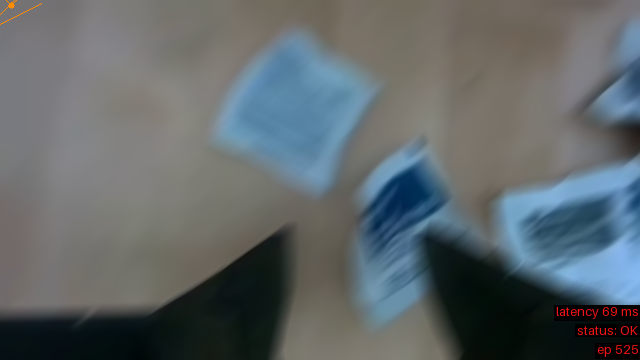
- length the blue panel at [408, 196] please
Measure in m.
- Around 0.029 metres.
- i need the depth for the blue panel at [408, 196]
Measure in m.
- Around 0.116 metres.
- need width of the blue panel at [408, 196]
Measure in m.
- Around 0.016 metres.
